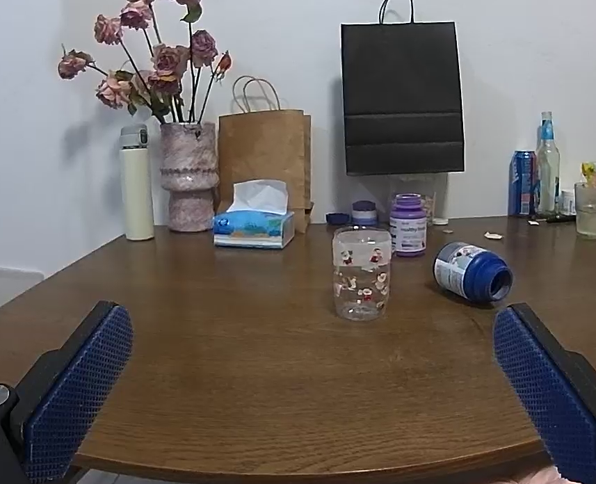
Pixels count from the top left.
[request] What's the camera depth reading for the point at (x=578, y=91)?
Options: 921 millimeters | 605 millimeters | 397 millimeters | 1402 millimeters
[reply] 921 millimeters
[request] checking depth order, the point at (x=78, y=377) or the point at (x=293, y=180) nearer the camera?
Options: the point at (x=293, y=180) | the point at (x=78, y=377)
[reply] the point at (x=78, y=377)
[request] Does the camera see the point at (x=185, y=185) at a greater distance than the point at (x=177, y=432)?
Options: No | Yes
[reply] Yes
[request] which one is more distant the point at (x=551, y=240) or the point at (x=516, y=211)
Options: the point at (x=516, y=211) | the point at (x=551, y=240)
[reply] the point at (x=516, y=211)
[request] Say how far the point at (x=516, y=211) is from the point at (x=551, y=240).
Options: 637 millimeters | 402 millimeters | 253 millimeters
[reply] 253 millimeters
